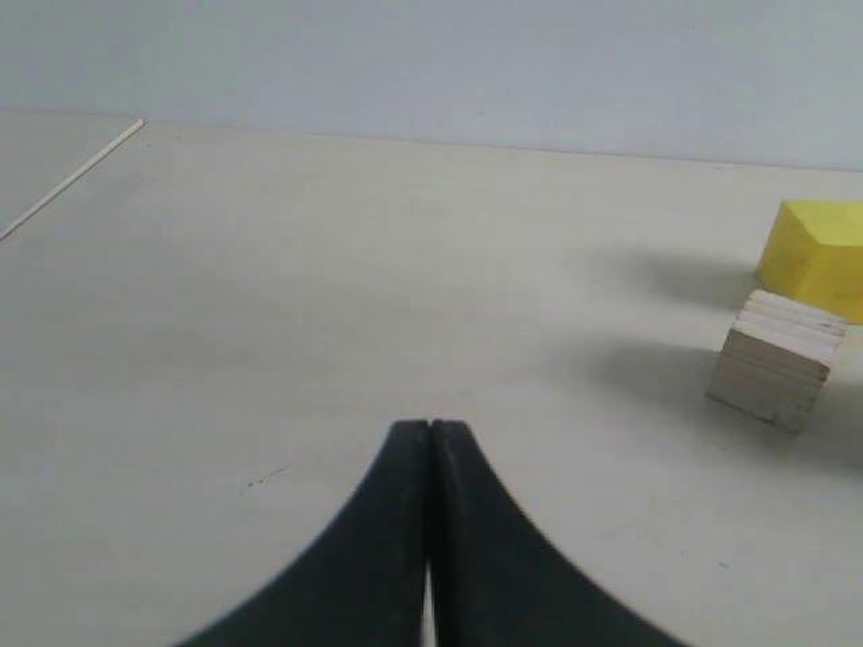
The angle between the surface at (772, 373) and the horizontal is 87 degrees.
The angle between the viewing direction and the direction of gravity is 52 degrees.
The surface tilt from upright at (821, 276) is 2 degrees.
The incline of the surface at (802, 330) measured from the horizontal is 1 degree.
